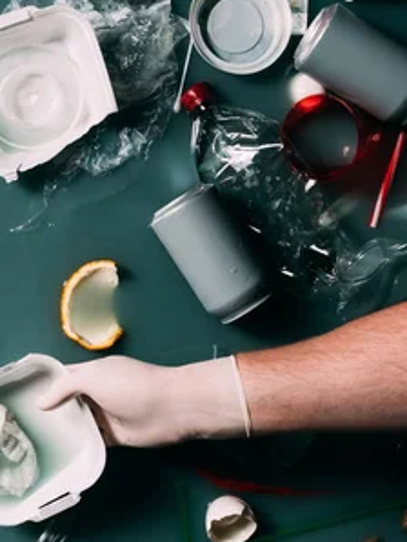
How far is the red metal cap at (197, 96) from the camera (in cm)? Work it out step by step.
Endpoints: (180, 98), (215, 98)
Real size ~ 6.3 cm
Apparent size = 215 - 180 = 35 px
Focal length ~ 1200 px
Depth = focal length * real size / apparent size = 1200 * 6.3 / 35 = 216.0 cm
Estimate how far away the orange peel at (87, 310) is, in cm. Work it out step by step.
Endpoints: (92, 261), (93, 351)
Real size ~ 16.7 cm
Apparent size = sqrt((93 - 92)**2 + (351 - 261)**2) = 90 px
Depth = focal length * real size / apparent size = 1200 * 16.7 / 90 = 222.7 cm
